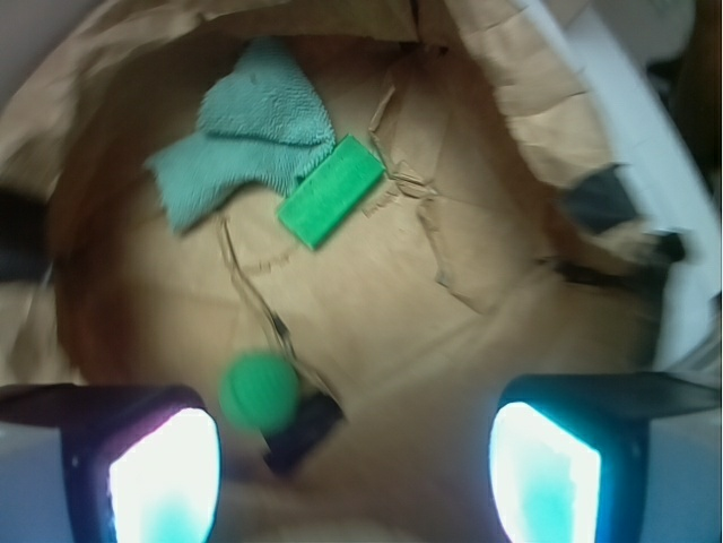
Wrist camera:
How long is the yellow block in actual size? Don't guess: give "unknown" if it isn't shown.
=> unknown
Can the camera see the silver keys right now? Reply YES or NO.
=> NO
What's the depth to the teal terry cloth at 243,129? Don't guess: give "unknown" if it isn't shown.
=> around 18.9 cm
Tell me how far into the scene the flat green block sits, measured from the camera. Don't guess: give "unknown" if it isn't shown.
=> around 20.4 cm
